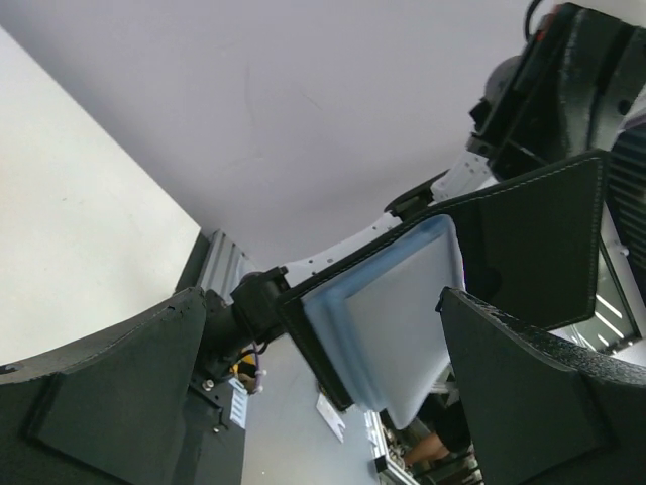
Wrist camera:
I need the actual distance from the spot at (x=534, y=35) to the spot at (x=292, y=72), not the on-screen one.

Somewhere around 0.528 m.

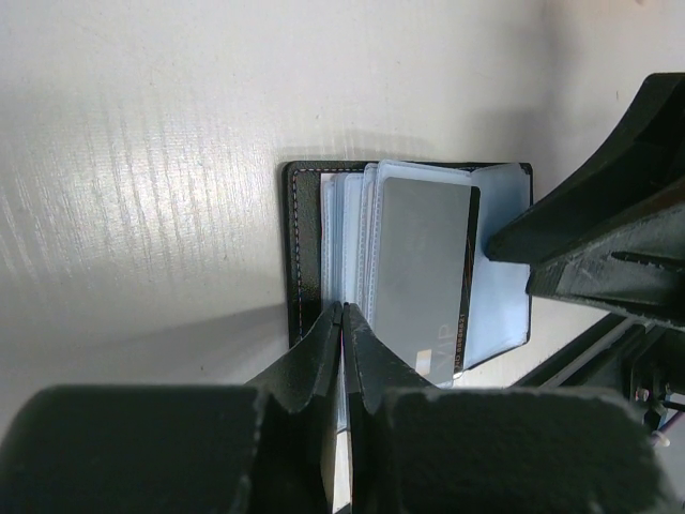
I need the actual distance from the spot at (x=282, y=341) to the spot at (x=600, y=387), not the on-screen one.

Somewhere around 0.308 m.

